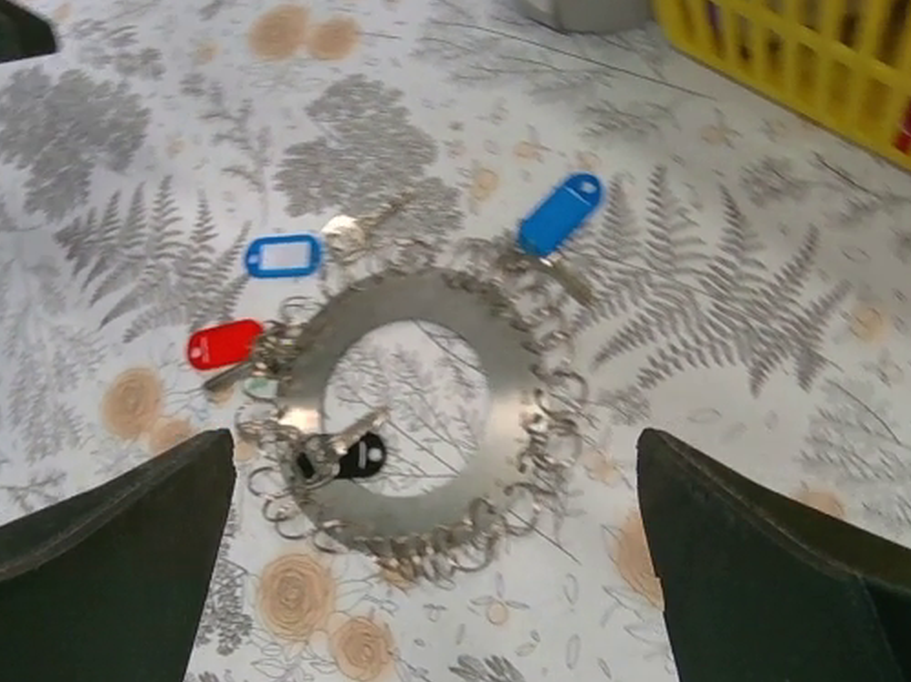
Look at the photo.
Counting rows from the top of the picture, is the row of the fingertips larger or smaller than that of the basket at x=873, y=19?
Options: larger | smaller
larger
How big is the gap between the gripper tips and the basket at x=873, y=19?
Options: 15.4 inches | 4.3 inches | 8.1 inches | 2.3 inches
8.1 inches
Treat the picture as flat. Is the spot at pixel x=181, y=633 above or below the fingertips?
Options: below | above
below
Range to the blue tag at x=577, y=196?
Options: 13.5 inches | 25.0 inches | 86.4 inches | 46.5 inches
13.5 inches
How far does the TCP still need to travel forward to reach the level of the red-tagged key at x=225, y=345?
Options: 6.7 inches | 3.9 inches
6.7 inches
